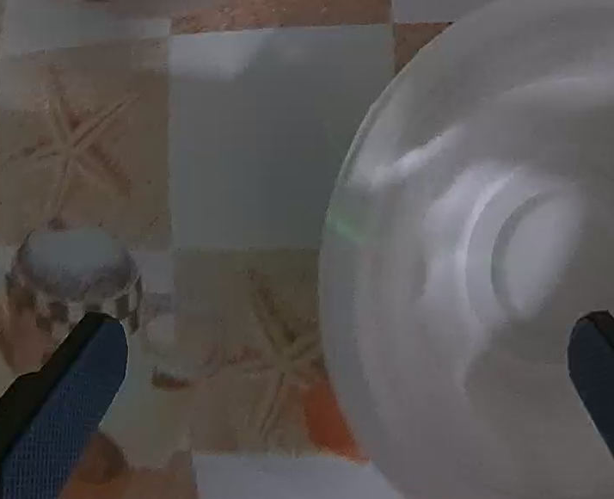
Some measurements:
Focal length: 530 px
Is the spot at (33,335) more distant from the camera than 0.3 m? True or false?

false

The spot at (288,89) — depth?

0.141 m or so.

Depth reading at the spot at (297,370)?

Roughly 0.149 m.

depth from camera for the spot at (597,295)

Depth: 0.139 m.

